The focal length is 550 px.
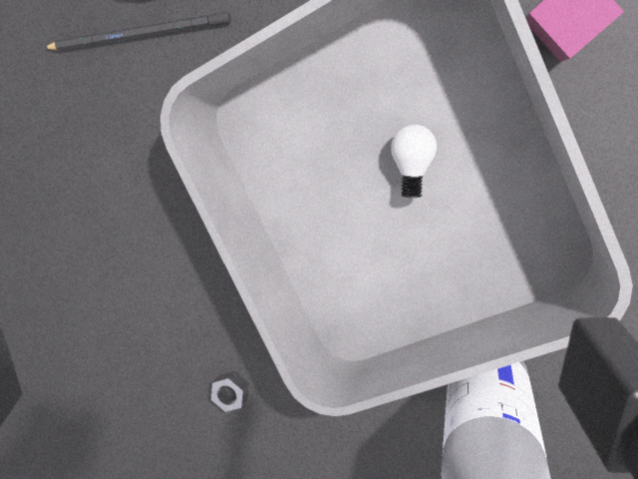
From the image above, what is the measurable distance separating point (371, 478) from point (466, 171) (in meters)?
0.249

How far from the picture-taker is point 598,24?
29.3 centimetres

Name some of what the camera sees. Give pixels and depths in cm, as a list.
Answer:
- bin (342,218): 38.6 cm
- bulb (413,157): 33.7 cm
- cube (571,23): 29.6 cm
- nut (224,396): 44.3 cm
- bottle (492,428): 28.1 cm

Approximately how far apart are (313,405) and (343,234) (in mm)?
117

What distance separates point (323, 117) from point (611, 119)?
17.7 centimetres

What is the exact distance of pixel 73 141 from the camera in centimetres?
42.9

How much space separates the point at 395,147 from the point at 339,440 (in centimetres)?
23.4

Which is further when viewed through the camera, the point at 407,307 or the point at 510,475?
the point at 407,307

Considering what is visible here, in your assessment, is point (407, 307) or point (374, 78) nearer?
point (374, 78)

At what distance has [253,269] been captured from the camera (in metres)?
0.362

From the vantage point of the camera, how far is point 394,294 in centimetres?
39.0

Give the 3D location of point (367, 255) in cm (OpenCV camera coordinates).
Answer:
(3.4, 1.2, 38.8)

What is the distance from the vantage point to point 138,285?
1.463 ft

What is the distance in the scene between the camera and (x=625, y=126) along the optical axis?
1.085ft

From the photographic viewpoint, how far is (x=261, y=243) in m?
0.388

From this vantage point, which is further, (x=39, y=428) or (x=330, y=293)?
(x=39, y=428)

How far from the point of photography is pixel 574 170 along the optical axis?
0.281 meters

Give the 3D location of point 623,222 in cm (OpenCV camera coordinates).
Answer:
(18.9, -1.1, 34.4)
